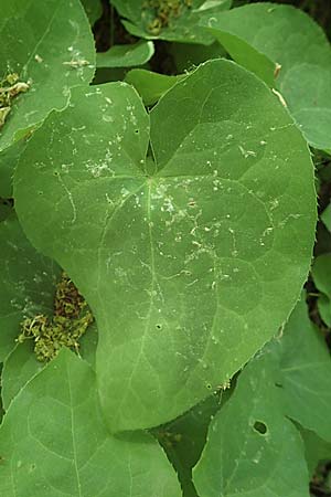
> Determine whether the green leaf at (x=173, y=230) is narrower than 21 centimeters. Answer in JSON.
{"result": true}
